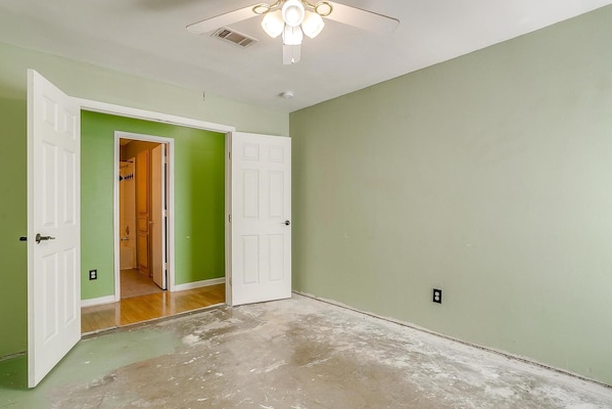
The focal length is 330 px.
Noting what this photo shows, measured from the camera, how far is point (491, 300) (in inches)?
101

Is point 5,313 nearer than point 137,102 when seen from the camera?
Yes

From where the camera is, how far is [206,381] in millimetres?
2136

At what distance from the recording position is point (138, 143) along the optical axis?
5.45 m

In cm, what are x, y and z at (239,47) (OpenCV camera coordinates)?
(-52, -123, 258)

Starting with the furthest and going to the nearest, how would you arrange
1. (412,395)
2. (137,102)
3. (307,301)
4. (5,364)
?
(307,301) → (137,102) → (5,364) → (412,395)

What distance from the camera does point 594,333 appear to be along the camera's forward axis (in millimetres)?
2114

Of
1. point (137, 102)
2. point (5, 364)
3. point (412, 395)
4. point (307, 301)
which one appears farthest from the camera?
point (307, 301)

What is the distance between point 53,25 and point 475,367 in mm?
3794

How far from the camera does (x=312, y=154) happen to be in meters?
4.07

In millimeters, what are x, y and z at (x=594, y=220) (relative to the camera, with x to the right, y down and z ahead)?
(1870, 104, 2129)

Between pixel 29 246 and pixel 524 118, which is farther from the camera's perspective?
pixel 524 118

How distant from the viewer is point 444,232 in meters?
2.84

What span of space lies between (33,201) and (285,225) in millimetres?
2477

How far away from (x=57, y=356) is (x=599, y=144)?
3934 mm

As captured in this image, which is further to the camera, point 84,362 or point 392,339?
point 392,339

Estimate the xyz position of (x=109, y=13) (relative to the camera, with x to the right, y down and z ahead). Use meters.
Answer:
(-1.26, -1.23, 2.13)

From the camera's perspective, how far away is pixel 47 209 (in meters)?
2.21

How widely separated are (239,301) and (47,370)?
5.98ft

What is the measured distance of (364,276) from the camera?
3463 millimetres

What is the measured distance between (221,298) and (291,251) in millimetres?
1052

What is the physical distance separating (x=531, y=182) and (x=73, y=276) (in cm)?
357

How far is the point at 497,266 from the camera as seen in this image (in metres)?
2.53
